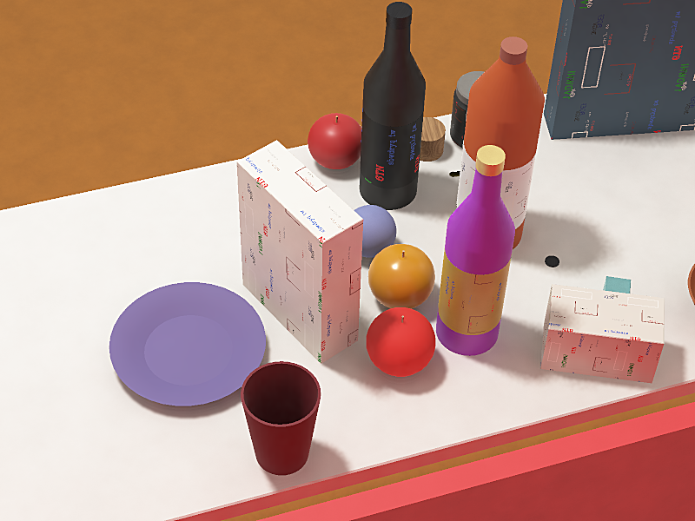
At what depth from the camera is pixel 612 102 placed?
76.45 inches

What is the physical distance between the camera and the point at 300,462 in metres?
1.614

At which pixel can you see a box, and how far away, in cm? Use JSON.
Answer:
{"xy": [300, 250], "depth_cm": 161.6}

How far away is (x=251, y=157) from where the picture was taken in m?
1.642

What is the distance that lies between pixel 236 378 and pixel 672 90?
2.339ft

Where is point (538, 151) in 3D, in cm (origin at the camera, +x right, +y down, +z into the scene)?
(25.8, -14.7, 196.8)

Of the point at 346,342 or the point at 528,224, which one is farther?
the point at 528,224

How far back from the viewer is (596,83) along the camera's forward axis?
1912 millimetres

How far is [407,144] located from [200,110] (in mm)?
1460

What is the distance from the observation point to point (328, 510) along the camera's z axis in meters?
1.051

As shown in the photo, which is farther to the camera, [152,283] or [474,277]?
[152,283]

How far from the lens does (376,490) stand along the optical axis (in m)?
1.063

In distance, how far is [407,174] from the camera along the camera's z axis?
1.851 m

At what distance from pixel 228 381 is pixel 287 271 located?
146 millimetres

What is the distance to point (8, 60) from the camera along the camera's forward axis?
10.805 ft

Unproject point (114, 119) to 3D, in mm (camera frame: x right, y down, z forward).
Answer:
(-509, -308, 3176)

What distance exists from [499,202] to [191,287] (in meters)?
0.417

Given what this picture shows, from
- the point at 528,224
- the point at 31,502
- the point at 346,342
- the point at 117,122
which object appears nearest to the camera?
the point at 31,502
